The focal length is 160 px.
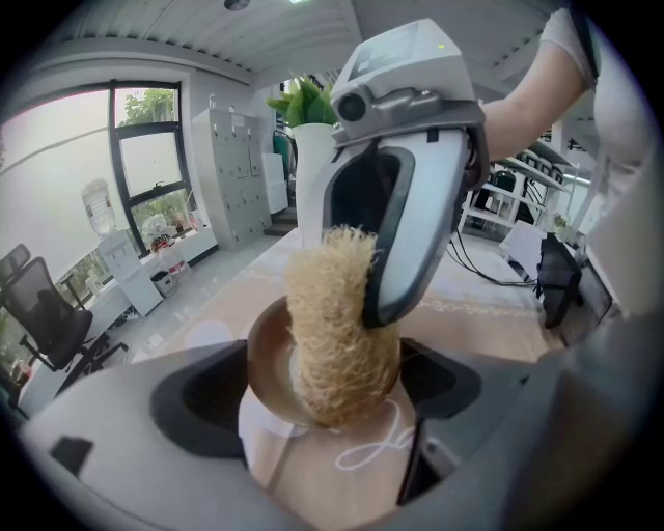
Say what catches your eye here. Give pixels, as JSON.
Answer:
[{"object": "scrubber", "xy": [336, 312]}]

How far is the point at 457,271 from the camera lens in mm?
245

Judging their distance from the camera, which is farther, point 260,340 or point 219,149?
point 219,149

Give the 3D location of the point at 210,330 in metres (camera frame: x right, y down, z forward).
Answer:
(-0.162, 0.089, 0.173)

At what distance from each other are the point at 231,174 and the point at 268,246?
1079mm

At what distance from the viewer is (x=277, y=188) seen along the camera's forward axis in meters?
2.528

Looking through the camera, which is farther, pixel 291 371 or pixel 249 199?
pixel 249 199

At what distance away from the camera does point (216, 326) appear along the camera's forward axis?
0.178 meters

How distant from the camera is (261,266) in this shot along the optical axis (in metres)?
0.276

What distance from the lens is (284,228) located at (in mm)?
2445

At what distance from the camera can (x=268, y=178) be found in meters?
2.264

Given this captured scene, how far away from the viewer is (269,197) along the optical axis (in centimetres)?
239.2

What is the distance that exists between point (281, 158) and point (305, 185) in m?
2.920

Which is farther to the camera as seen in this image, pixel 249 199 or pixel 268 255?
pixel 249 199

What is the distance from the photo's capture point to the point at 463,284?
0.216 metres

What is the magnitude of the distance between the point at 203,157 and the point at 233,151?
0.383 meters

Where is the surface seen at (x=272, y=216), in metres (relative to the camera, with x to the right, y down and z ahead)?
(-1.016, -0.865, 2.619)

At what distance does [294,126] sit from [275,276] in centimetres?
25.8
